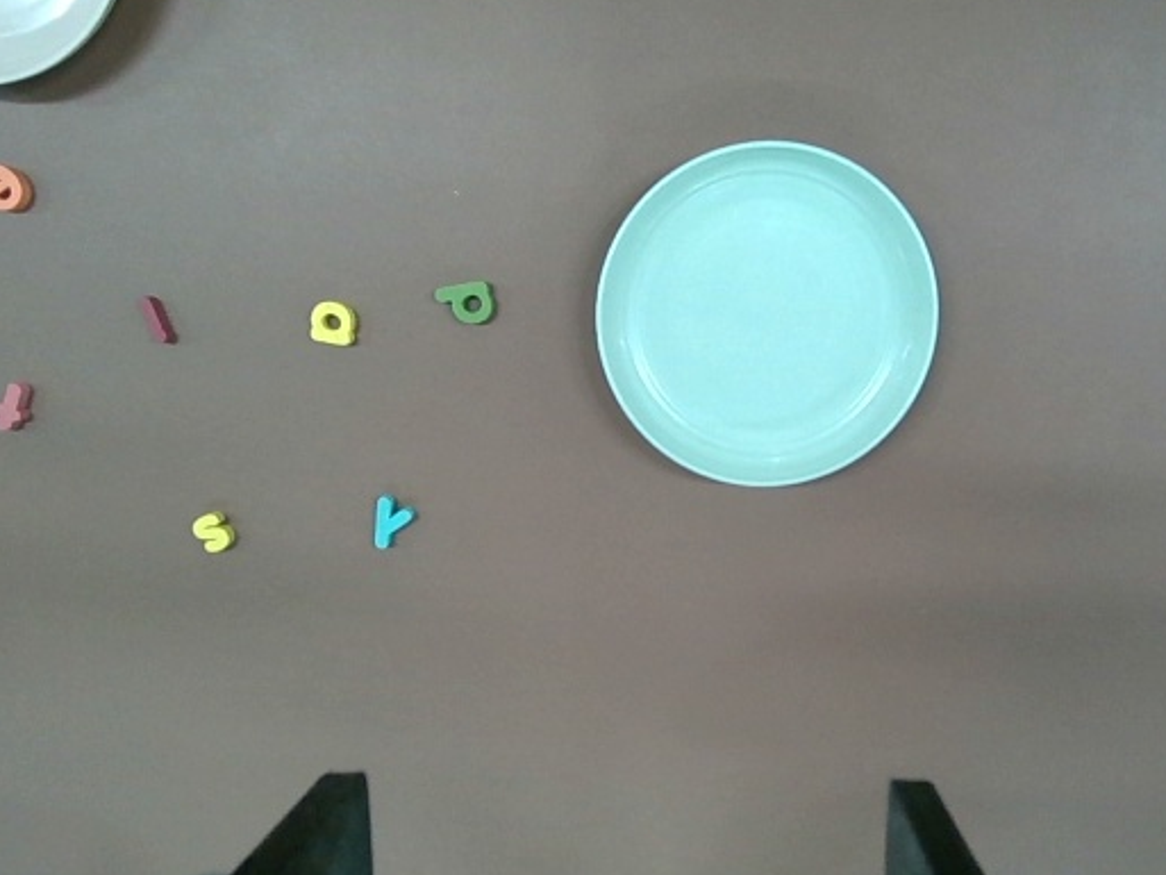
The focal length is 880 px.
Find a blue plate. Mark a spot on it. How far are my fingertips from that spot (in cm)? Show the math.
Where the fingertips would meet: pixel (636, 798), depth ≈ 16.4 cm
Blue plate: pixel (767, 292), depth ≈ 52.8 cm
Forward = object depth - fingertip depth = 52.8 - 16.4 = 36.4 cm
Right of the fingertips ≈ 5.4 cm
Down from the fingertips ≈ -17.2 cm
Distance = sqrt(forward^2 + right^2 + down^2) = sqrt(36.4^2 + 5.4^2 + (-17.2)^2) = 40.6 cm
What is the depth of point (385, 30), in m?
0.498
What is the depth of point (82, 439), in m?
0.560
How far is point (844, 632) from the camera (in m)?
0.585
